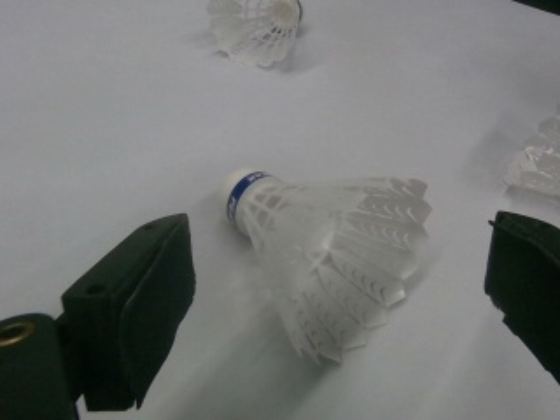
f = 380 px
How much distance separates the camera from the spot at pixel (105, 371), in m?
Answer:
about 0.062m
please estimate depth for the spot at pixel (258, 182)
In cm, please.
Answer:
about 14.6cm
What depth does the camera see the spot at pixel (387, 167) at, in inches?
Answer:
about 7.8in
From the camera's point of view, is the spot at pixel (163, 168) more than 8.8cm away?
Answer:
yes
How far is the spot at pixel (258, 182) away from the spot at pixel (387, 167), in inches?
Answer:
about 3.3in
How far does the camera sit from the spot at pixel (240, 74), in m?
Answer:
about 0.254m
